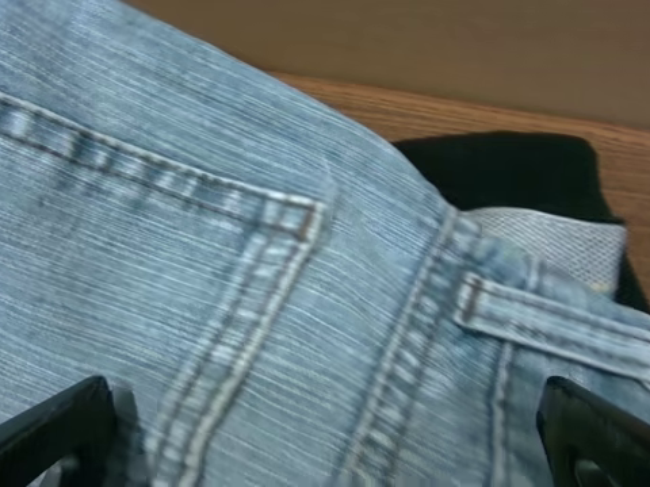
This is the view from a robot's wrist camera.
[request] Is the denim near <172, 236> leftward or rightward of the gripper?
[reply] left
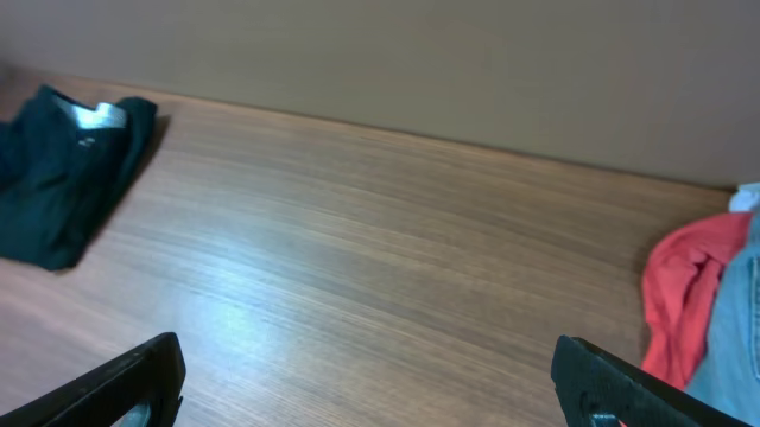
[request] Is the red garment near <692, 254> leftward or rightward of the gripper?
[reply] right
